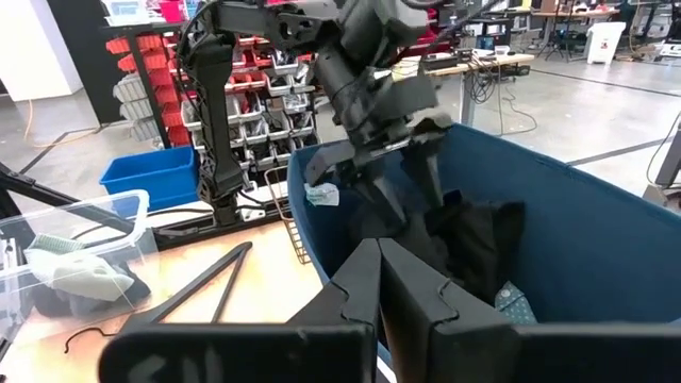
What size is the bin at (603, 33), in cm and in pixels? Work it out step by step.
True size ≈ 60.8 cm
Opposite edges: (601, 61), (607, 23)
Apparent size = √((607 − 601)² + (61 − 23)²) = 38 px
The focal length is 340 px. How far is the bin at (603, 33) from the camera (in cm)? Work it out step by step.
Distance = focal length × true size ÷ apparent size = 340 × 60.8 ÷ 38 = 544.0 cm
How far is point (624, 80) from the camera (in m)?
4.901
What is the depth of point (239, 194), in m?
0.869
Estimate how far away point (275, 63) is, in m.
2.333
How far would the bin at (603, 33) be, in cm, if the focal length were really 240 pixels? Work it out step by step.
Distance = focal length × true size ÷ apparent size = 240 × 60.8 ÷ 38 = 384.0 cm
